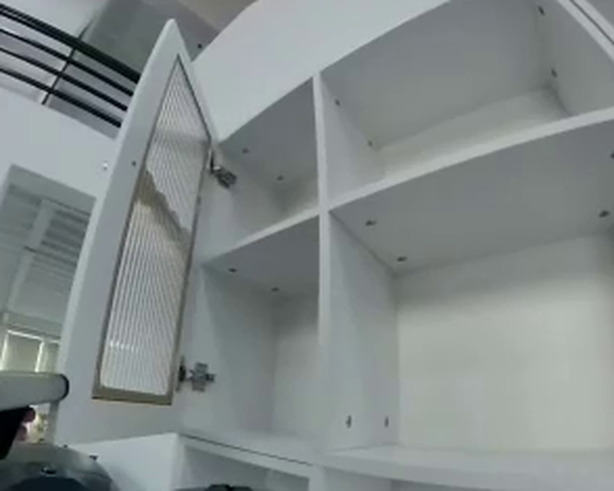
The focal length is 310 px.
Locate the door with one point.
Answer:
[147, 230]

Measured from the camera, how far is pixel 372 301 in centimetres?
47.7

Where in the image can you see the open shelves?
(544, 293)

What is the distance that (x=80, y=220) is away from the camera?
1.788 metres

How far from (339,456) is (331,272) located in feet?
0.699

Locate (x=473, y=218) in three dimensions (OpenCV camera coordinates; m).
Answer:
(0.225, -0.044, 0.437)

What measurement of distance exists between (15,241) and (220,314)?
2389 mm

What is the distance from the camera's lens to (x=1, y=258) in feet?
6.322

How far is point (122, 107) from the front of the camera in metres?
1.931

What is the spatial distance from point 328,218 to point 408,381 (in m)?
0.296

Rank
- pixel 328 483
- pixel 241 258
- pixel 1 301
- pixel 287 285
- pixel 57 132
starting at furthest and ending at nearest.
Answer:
pixel 1 301, pixel 57 132, pixel 287 285, pixel 241 258, pixel 328 483

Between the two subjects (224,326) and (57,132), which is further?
(57,132)

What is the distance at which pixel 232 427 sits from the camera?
513mm

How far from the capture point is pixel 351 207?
1.419 ft

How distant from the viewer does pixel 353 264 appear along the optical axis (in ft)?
1.489

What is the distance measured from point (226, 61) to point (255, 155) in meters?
1.213

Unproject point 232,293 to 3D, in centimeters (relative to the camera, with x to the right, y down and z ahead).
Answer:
(-14.6, 9.3, 61.6)

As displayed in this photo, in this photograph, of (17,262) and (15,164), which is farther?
(17,262)

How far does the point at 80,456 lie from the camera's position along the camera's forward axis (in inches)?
25.84
